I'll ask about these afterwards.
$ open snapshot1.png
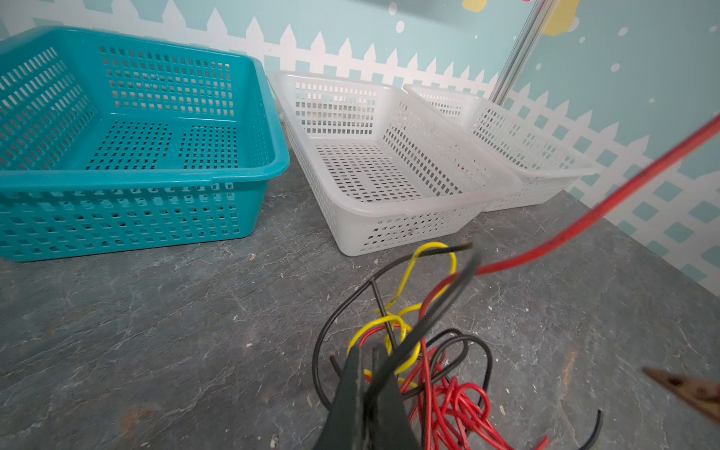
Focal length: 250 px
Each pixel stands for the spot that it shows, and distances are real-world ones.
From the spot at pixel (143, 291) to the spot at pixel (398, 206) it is 24 cm.
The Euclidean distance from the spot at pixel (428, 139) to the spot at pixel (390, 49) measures 27 cm.
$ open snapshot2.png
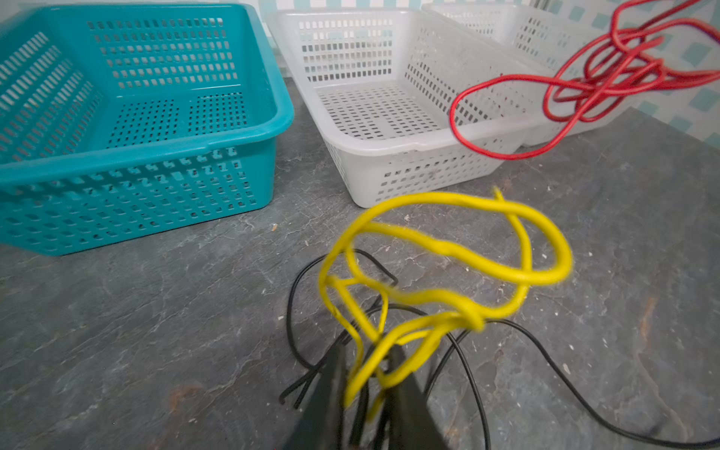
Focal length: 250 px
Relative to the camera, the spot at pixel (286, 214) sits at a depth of 27 cm.
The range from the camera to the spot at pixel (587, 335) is 21 cm.
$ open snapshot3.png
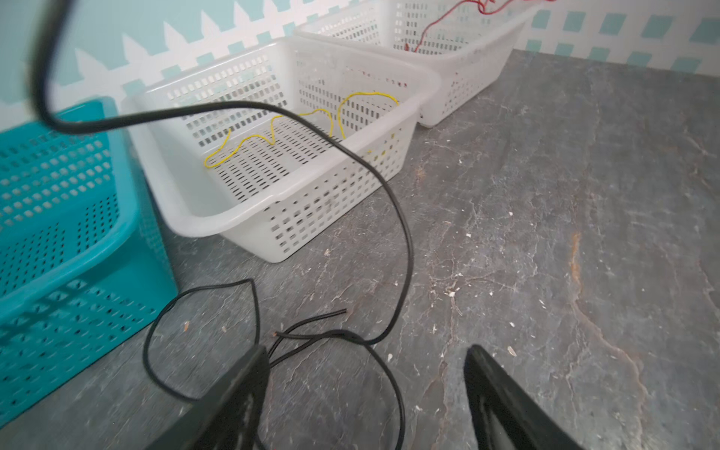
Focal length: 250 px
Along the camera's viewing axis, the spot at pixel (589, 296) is 20 cm out.
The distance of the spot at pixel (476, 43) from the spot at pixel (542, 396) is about 33 cm.
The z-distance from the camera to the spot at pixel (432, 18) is 50 cm.
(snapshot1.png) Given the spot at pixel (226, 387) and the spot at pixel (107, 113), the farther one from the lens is the spot at pixel (107, 113).
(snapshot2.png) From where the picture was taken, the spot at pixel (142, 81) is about 38 cm away.
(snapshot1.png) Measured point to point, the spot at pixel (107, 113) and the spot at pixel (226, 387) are 44 cm apart.
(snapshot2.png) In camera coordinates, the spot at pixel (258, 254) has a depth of 24 cm.
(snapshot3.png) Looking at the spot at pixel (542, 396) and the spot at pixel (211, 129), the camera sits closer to the spot at pixel (542, 396).
